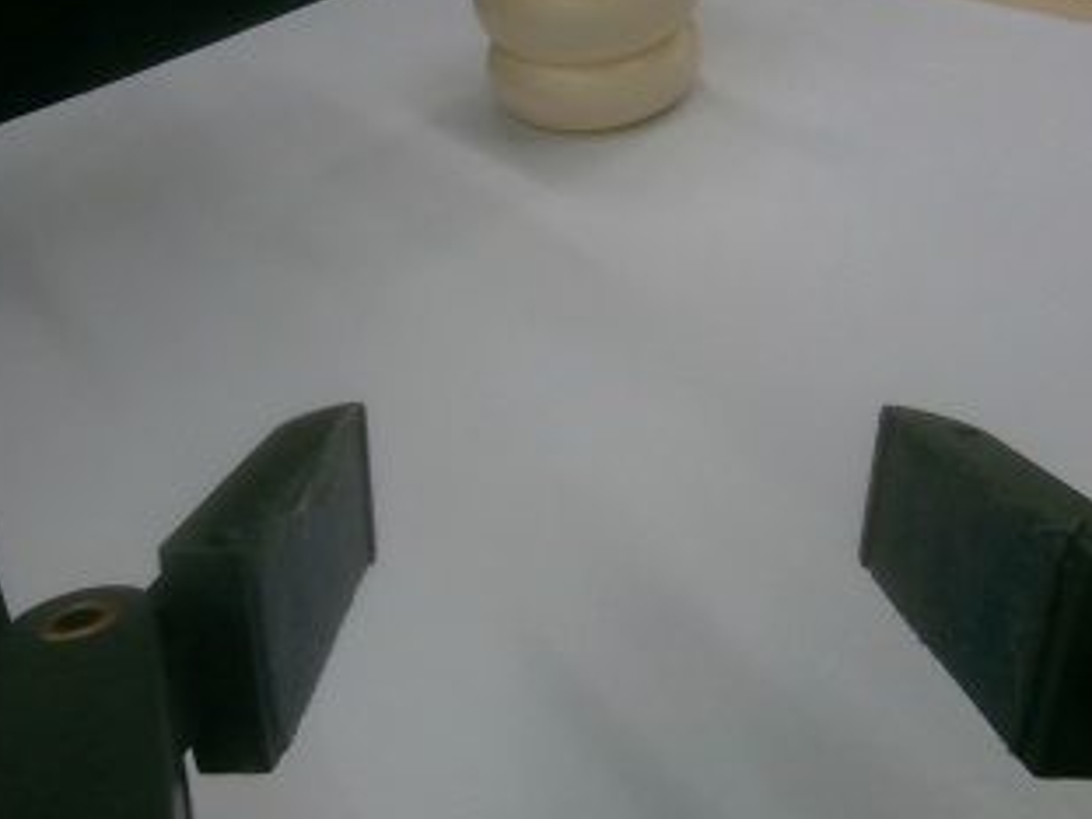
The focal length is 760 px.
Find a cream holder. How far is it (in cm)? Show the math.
Location: (593, 57)
Opposite edges: (488, 54), (698, 54)
Size in the image = 698 - 488 = 210 px
Real size ~ 9.6 cm
Depth = focal length * real size / size in the image = 760 * 9.6 / 210 = 34.7 cm
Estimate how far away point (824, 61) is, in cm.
37.0
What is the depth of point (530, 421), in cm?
23.9
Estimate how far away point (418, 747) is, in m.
0.177
